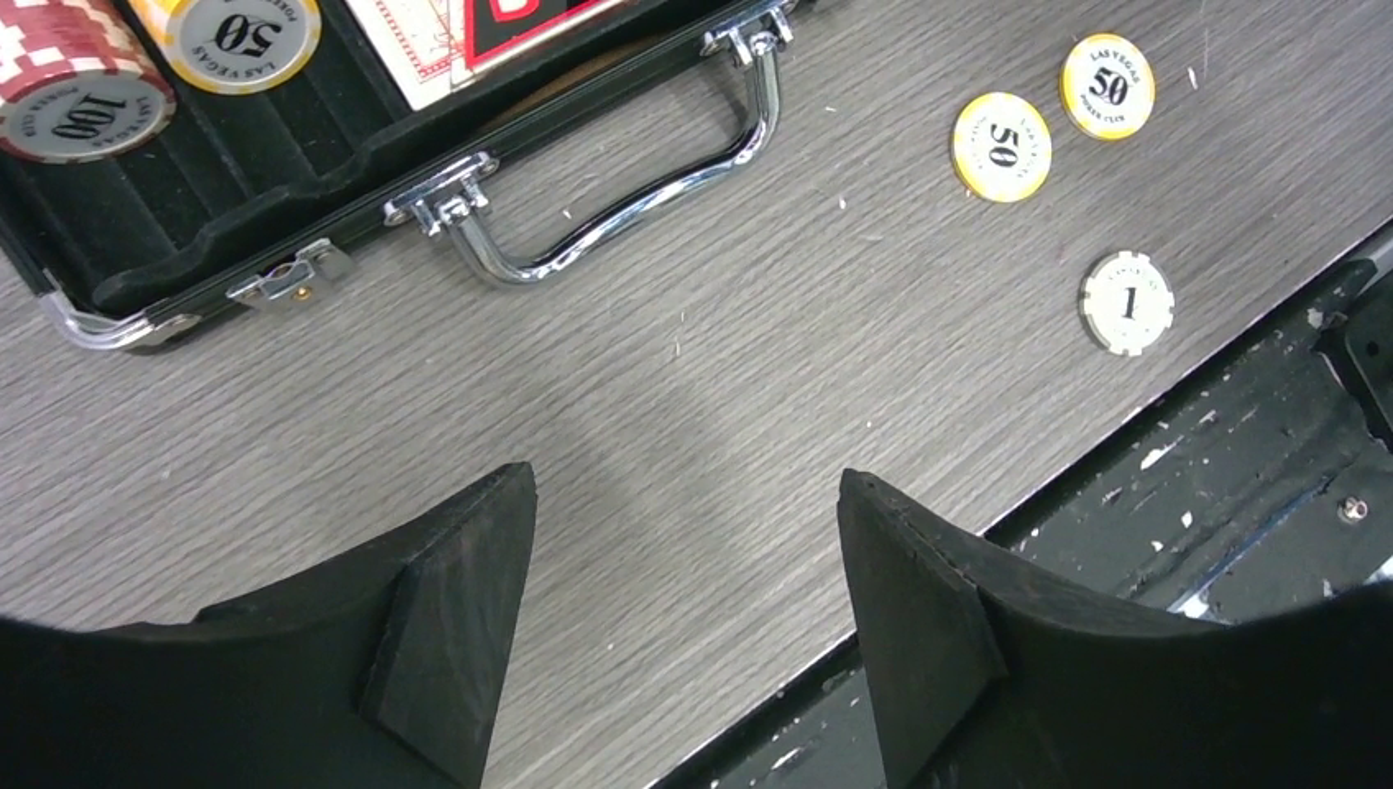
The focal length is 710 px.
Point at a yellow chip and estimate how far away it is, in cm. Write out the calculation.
Location: (1002, 152)
Endpoints: (1002, 92), (1002, 201)
Size in the image = 201 − 92 = 109 px
True size ≈ 4.0 cm
Depth = focal length × true size ÷ size in the image = 710 × 4.0 ÷ 109 = 26.1 cm
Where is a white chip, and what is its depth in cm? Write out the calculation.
Location: (1124, 296)
Endpoints: (1094, 266), (1157, 338)
Size in the image = √((1157 − 1094)² + (338 − 266)²) = 96 px
True size ≈ 3.7 cm
Depth = focal length × true size ÷ size in the image = 710 × 3.7 ÷ 96 = 27.4 cm
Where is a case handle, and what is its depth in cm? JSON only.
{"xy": [447, 201], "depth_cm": 19.3}
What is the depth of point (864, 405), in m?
0.249
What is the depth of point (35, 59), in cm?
16.1
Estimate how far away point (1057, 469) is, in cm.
26.4
